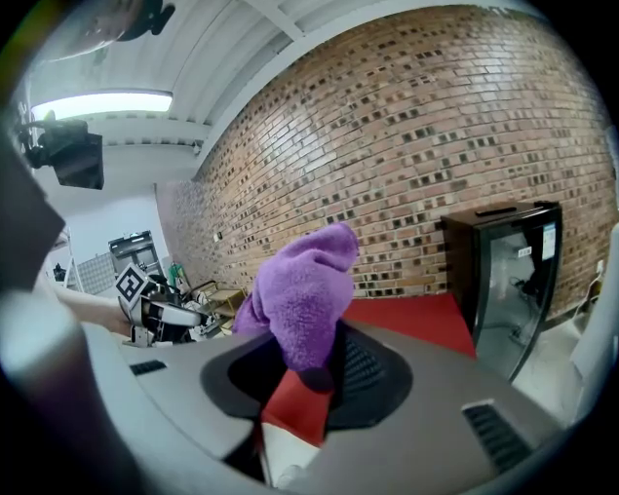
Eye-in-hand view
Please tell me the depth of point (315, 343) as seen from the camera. 7.9 centimeters
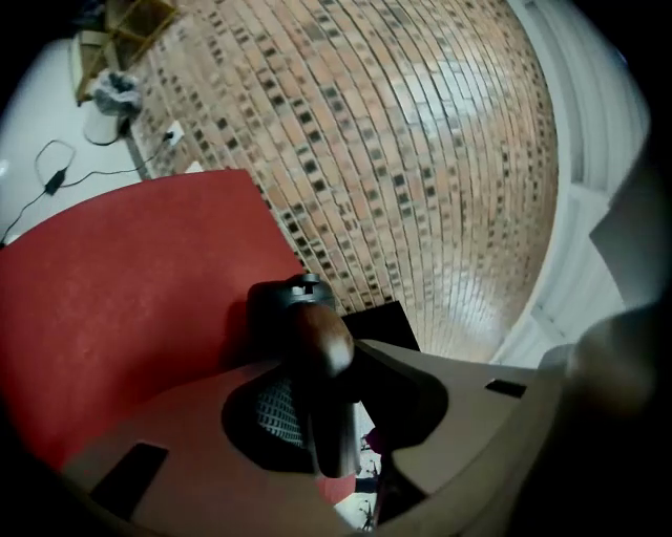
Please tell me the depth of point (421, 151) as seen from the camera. 49.2 centimeters
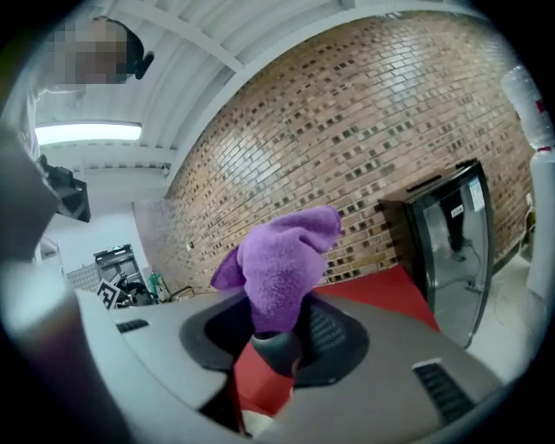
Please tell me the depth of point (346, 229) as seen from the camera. 78.0 centimeters
